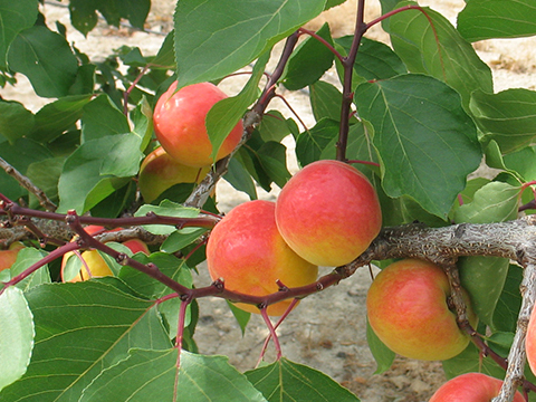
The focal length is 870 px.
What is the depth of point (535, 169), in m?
0.462
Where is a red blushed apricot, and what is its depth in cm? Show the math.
Location: (255, 256)
Opposite edges: (223, 218), (289, 303)
Span in the image = √((289 − 223)² + (303 − 218)²) = 108 px
Physical span ≈ 5.2 cm
Depth = focal length × physical span ÷ span in the image = 870 × 5.2 ÷ 108 = 41.9 cm
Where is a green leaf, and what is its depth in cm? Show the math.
Location: (420, 139)
Opposite edges: (390, 79), (452, 202)
Span in the image = √((452 − 390)² + (202 − 79)²) = 138 px
Physical span ≈ 6.4 cm
Depth = focal length × physical span ÷ span in the image = 870 × 6.4 ÷ 138 = 40.3 cm
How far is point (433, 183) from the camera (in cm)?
39.7
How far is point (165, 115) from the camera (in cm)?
51.1
